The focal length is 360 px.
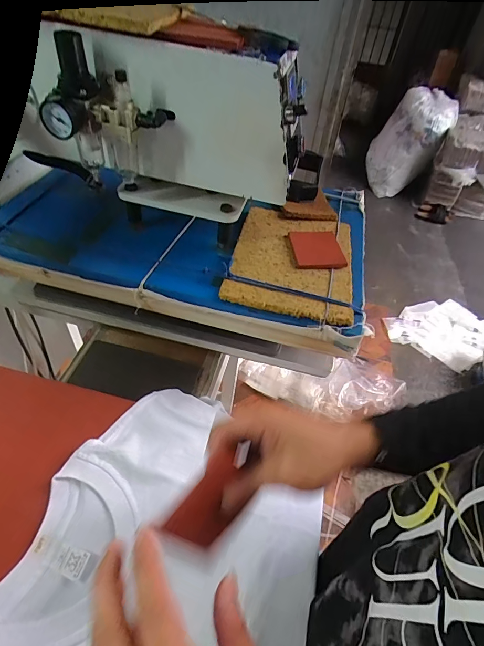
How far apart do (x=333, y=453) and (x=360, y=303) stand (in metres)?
0.264

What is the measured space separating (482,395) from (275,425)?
0.220 meters

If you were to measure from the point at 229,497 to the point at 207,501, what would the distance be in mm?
19

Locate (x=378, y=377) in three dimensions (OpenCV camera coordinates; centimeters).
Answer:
(63.7, 25.6, 166.4)

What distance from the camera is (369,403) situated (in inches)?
58.86

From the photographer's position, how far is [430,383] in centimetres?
180.3

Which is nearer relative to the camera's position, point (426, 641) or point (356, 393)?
point (426, 641)

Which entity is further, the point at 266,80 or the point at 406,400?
the point at 406,400

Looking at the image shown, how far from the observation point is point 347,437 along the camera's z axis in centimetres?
30.7

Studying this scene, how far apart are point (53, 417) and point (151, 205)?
0.327 metres

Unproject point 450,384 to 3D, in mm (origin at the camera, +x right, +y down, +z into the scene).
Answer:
(1064, 314, 1821)

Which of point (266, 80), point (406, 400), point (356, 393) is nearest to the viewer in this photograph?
point (266, 80)

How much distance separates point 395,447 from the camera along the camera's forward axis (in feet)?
1.061

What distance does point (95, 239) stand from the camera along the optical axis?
57.7 cm

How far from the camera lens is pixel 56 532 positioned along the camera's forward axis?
38.9 centimetres

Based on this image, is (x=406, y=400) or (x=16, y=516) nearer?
(x=16, y=516)

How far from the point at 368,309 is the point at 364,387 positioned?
692 mm

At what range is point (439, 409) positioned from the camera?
0.356m

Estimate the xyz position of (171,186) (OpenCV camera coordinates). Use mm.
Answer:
(-102, -198, 520)

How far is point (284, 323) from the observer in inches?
19.21

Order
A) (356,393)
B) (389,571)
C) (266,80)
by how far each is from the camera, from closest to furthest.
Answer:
(389,571)
(266,80)
(356,393)

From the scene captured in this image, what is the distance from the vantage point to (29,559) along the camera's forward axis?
1.213ft

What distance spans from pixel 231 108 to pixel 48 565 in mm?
528
